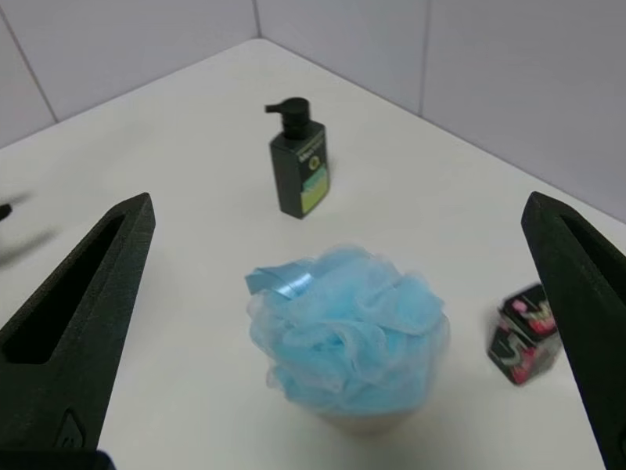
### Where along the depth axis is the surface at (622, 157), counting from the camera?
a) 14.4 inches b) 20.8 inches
b

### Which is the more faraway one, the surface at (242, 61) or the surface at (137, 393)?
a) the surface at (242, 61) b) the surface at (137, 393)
a

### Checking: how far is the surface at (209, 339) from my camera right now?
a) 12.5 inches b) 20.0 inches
b

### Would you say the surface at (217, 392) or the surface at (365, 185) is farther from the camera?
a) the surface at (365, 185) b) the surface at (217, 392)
a

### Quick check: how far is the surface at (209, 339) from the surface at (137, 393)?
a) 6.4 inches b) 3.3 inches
b

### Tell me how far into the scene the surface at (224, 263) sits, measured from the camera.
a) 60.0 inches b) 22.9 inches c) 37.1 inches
b

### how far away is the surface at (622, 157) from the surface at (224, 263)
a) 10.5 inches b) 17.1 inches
b

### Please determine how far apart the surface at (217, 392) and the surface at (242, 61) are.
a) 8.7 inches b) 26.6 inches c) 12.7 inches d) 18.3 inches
b

